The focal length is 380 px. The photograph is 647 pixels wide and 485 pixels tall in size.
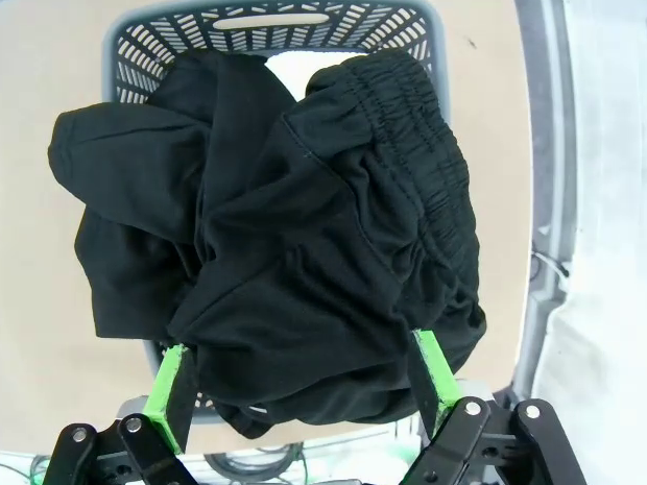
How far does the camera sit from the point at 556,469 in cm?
6.6

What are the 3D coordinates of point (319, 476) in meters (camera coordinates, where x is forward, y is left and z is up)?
(0.620, 0.006, -0.437)

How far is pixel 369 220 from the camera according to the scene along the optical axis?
0.13m

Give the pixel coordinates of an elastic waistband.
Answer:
(429, 147)

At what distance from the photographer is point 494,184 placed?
0.40 m

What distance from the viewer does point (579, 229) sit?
1.37 metres

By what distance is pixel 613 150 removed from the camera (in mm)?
1126

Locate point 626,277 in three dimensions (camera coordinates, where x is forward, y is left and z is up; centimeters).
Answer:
(112.2, -116.4, -12.7)

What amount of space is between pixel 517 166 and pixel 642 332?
1239 mm

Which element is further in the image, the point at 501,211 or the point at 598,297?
the point at 598,297

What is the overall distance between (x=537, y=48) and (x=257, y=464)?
5.577 ft

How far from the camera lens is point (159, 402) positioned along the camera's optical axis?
97mm

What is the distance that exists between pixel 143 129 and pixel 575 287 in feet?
5.74

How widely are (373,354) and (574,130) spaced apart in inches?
64.70

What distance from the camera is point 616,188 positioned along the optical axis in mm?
1140

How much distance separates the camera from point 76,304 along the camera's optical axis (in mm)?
348

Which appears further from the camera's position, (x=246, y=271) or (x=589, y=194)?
(x=589, y=194)

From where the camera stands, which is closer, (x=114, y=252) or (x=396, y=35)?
(x=114, y=252)
